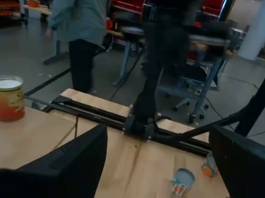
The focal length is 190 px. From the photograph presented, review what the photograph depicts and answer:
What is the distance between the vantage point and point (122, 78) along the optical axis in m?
3.198

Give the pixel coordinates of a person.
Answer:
(81,28)

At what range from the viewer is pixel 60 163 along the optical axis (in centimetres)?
6.4

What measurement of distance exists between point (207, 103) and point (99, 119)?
2.646 metres

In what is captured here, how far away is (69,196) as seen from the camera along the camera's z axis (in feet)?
0.210

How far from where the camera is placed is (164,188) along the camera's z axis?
1.971 ft

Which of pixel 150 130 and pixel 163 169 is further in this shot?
pixel 150 130

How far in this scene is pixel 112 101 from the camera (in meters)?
2.661

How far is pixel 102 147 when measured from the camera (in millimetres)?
96

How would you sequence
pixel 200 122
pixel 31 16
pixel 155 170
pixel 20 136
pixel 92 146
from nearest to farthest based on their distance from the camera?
pixel 92 146 < pixel 20 136 < pixel 155 170 < pixel 200 122 < pixel 31 16

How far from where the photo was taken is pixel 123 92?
2.926m

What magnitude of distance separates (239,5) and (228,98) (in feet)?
9.471

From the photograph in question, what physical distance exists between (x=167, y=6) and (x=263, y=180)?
0.906 ft

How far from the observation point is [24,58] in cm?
327.6

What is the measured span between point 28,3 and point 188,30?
11.239 ft

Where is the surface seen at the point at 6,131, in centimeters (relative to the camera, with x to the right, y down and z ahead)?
(-30.0, 7.7, 47.7)

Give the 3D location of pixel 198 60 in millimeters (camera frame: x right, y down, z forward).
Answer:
(862, -500, 2468)

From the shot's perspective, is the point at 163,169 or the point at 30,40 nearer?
the point at 163,169
